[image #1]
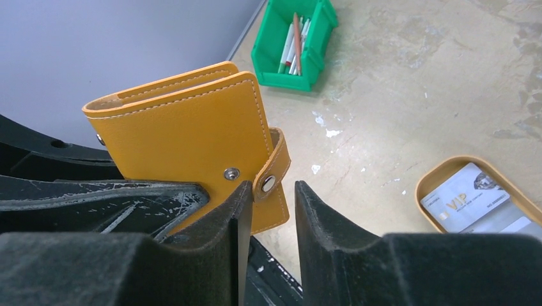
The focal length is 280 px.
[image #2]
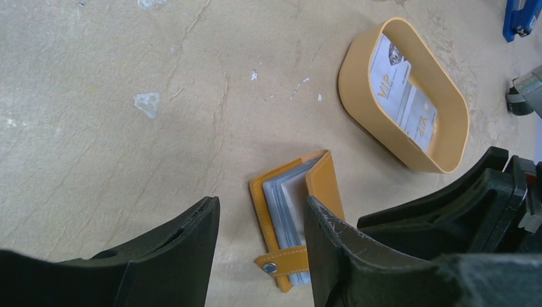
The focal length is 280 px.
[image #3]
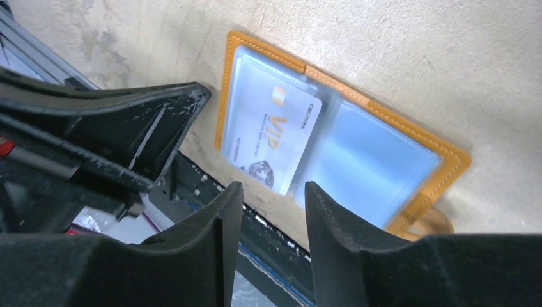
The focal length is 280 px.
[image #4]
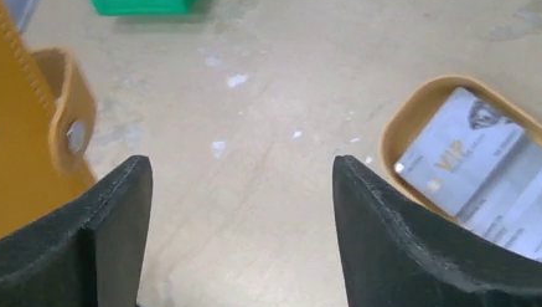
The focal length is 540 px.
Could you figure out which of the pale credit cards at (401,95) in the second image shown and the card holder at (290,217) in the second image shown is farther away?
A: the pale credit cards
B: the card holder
A
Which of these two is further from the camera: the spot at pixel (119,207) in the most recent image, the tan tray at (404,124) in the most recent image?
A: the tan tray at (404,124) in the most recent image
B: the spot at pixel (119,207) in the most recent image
A
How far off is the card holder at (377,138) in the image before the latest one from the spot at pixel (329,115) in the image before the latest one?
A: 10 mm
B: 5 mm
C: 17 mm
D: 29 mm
D
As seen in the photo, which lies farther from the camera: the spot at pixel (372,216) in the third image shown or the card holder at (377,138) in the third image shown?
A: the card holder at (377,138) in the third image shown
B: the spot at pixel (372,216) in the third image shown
B
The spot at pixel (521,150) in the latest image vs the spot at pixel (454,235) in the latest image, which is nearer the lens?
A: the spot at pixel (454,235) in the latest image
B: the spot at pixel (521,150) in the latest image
A
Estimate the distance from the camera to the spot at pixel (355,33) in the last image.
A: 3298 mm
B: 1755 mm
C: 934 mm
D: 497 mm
D
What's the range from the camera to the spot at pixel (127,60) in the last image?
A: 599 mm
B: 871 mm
A
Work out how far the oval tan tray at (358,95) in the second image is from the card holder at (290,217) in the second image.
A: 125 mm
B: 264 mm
A
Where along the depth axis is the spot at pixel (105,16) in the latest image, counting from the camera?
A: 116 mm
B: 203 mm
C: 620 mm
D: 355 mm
C
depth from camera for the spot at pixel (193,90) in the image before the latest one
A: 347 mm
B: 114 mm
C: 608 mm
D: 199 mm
D
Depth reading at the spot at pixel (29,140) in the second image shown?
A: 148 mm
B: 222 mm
A
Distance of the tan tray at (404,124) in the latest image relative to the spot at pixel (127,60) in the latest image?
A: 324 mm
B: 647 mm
A
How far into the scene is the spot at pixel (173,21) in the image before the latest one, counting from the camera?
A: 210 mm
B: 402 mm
A
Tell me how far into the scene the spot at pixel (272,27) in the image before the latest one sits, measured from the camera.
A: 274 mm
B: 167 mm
B
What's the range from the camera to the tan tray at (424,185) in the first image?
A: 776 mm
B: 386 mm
B
